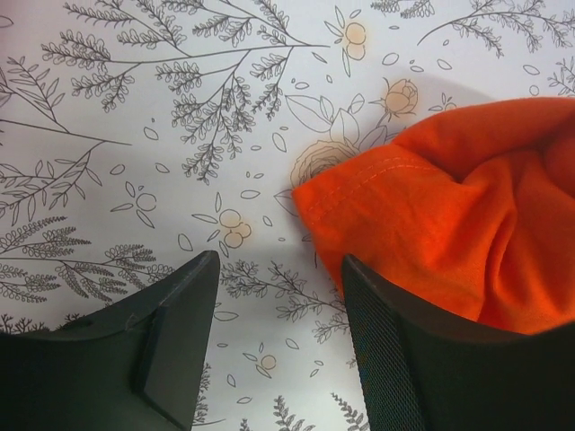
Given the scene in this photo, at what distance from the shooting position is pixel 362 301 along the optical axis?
11.0 cm

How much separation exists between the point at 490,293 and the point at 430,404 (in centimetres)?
7.7

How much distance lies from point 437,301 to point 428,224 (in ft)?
0.092

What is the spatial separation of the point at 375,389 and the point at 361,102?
12.8 cm

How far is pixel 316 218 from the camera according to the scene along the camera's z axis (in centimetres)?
15.4

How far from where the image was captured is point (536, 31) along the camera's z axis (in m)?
0.191

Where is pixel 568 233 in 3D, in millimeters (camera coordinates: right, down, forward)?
(88, 5, 107)

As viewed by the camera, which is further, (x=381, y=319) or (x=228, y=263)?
(x=228, y=263)

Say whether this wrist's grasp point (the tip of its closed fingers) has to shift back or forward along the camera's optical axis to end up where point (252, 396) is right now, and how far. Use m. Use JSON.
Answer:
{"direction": "forward", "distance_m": 0.019}

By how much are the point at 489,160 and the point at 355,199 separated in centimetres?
5.2

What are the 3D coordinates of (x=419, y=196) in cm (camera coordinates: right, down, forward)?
(5.1, -0.8, 13.0)

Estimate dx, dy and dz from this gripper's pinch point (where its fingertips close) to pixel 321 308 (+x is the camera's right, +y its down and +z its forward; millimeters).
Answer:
(21, 26, 24)

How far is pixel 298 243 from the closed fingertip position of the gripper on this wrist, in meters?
0.022

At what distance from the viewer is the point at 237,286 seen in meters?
0.163

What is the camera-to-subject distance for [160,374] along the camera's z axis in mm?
82

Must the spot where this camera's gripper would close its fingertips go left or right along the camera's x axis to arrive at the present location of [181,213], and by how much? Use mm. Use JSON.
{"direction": "left", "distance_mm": 42}

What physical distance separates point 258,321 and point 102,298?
6.9 cm

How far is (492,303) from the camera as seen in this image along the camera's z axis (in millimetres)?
125

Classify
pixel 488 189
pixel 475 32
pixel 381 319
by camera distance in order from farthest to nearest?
pixel 475 32 > pixel 488 189 > pixel 381 319

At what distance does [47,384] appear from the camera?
0.048 meters

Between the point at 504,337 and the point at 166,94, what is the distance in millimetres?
145

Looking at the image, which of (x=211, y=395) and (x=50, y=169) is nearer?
(x=50, y=169)

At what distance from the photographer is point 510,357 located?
4.3 centimetres

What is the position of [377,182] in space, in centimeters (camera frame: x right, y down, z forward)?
(3.8, -1.4, 13.9)

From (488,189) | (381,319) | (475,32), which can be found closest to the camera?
(381,319)

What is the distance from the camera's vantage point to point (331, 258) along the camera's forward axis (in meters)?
0.155

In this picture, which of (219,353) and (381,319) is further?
(219,353)
